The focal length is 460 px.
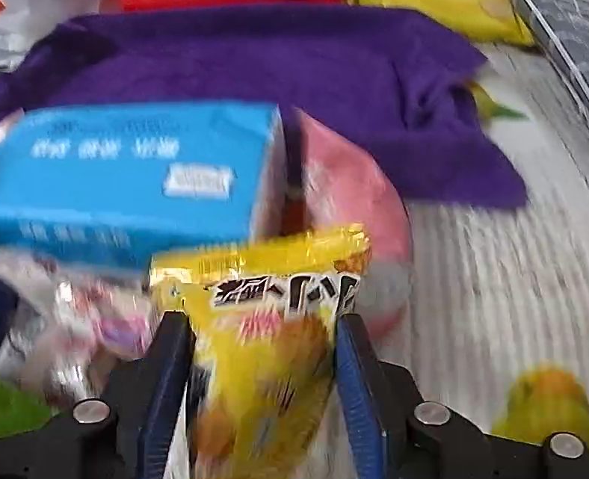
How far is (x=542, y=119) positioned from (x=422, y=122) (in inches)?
4.55

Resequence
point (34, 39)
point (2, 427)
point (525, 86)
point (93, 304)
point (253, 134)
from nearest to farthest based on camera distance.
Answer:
point (2, 427) → point (93, 304) → point (253, 134) → point (525, 86) → point (34, 39)

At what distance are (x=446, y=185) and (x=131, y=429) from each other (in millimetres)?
207

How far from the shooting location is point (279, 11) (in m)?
0.373

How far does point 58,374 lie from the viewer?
158mm

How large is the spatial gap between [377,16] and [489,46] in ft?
0.376

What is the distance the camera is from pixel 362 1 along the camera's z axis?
384 mm

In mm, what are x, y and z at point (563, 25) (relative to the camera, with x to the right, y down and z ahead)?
(230, -173, 309)

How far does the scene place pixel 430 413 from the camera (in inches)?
3.11

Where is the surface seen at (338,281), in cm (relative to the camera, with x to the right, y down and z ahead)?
(1.1, 1.0, 11.4)

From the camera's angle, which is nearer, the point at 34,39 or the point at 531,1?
the point at 531,1

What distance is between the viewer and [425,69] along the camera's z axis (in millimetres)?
281

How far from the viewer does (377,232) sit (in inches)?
6.65

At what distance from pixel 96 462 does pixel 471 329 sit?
165 millimetres

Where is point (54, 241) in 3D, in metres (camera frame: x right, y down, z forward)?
(-0.102, 0.002, 0.178)

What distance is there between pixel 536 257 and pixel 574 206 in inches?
2.04

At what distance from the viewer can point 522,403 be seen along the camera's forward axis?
0.537 ft

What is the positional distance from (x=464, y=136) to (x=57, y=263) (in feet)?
0.693

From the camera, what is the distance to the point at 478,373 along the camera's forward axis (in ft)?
0.576

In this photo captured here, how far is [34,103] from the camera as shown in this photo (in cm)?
32.4

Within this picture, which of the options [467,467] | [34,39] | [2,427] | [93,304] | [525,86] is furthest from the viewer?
[34,39]

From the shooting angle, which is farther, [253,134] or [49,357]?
[253,134]

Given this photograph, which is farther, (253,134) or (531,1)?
(531,1)
